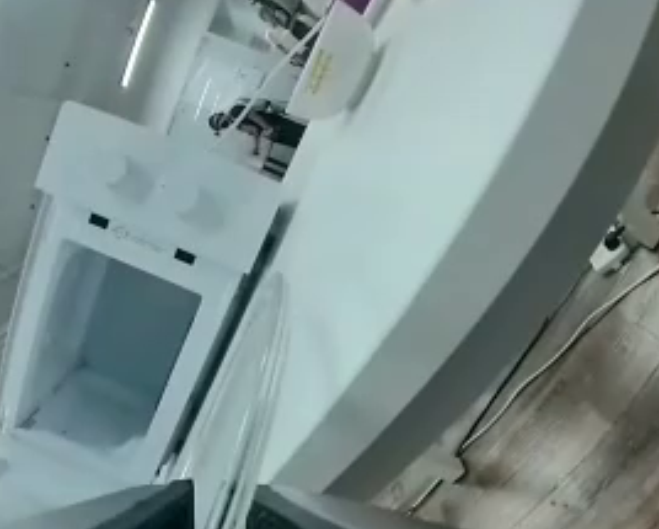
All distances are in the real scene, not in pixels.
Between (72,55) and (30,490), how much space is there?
16.041ft

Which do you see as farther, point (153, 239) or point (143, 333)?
point (143, 333)

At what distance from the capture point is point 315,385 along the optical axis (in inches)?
5.42

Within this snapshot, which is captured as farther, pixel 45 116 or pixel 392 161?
pixel 45 116

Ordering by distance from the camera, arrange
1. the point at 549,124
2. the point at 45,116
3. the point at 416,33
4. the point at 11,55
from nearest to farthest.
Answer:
the point at 549,124 < the point at 416,33 < the point at 11,55 < the point at 45,116

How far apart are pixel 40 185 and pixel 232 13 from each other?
4999 millimetres

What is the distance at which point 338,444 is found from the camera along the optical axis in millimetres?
118

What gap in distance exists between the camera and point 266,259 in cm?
38.4

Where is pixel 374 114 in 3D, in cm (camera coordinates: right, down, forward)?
(2.9, -9.0, 22.5)

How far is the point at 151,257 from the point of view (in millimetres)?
354

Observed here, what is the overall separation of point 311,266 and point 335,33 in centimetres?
16.1

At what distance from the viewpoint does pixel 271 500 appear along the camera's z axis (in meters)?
0.088

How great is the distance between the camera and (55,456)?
1.119 feet

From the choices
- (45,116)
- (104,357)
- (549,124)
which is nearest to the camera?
(549,124)

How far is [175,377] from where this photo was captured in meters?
0.380

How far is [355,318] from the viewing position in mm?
137

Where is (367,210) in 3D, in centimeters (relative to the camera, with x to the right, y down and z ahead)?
(1.7, -2.4, 16.9)

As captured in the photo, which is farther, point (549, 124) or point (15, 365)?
point (15, 365)

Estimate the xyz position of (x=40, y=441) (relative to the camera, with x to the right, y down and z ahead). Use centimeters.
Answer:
(-36.0, 22.7, 34.4)

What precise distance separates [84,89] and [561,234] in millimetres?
5436

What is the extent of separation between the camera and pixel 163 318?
0.588 m

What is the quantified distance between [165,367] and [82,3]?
4669 millimetres

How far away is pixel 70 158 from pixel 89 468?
1.238ft
